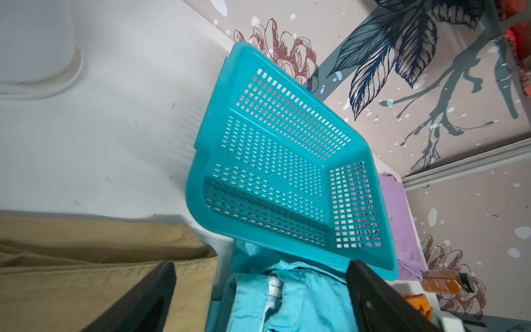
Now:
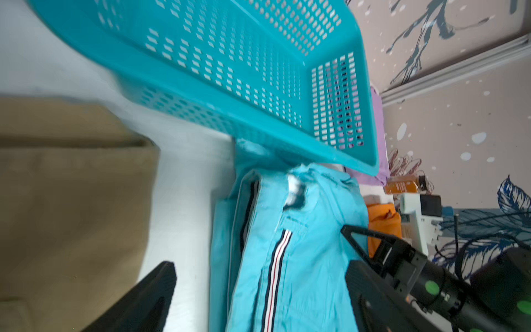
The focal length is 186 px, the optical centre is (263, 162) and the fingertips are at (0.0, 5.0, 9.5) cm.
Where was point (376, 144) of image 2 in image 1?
[393, 246]
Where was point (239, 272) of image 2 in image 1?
out of view
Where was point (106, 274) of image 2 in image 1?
out of view
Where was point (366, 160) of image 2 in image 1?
[384, 263]
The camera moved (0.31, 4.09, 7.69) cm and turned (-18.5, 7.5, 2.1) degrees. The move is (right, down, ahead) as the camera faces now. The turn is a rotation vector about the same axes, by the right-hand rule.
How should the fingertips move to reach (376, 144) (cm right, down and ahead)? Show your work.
In image 1: (393, 246)
Lens distortion: small, but non-square pixels can throw off triangulation
Depth by eye ~ 26.8 cm
Right of the camera ~ 16.4 cm
Down from the camera ~ -2.5 cm
Offset = (right, down, depth) - fingertips = (16.4, -2.5, 26.8) - (0.0, 5.0, 9.5) = (16.4, -7.5, 17.3) cm
Is that point where the fingertips would close? no
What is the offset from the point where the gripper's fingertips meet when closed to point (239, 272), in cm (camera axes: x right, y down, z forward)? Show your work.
In image 1: out of view, so can't triangulate
Depth by eye ~ 16.9 cm
Right of the camera ~ -2.2 cm
Down from the camera ~ 9.3 cm
Offset = (right, down, depth) - fingertips = (-2.2, 9.3, 16.9) - (0.0, 5.0, 9.5) = (-2.2, 4.3, 7.4) cm
Is that point where the fingertips would close? no
